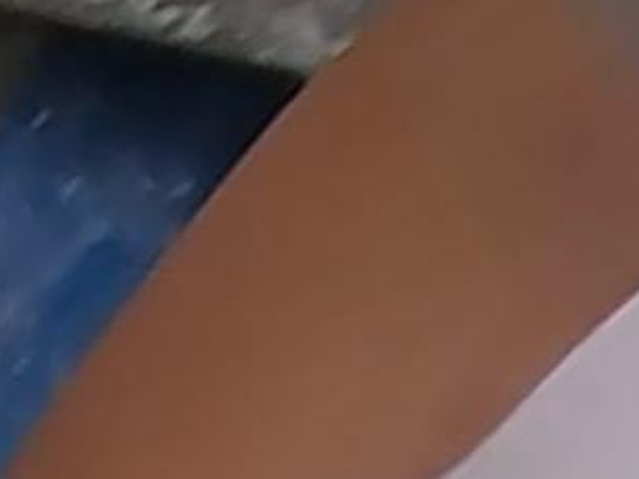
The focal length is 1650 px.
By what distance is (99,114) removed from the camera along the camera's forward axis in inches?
26.81

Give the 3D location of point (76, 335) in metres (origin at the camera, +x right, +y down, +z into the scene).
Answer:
(-0.089, 0.035, 0.611)

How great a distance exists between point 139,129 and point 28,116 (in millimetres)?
46

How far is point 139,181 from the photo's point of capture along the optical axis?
2.190 feet

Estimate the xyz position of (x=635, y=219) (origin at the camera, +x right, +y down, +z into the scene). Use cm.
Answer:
(7.3, -0.5, 37.6)

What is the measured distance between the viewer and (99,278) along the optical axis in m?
0.632

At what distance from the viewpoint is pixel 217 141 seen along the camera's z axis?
68.1 centimetres

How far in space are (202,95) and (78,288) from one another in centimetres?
10.9

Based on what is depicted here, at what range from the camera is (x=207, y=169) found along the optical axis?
0.678 m

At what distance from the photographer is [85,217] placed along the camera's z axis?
654 mm

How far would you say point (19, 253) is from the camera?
2.095 ft

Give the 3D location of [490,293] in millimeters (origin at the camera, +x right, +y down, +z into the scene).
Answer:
(39, 12, 372)

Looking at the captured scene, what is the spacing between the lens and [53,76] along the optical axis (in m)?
0.683

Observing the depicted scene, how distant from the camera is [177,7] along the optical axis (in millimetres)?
725
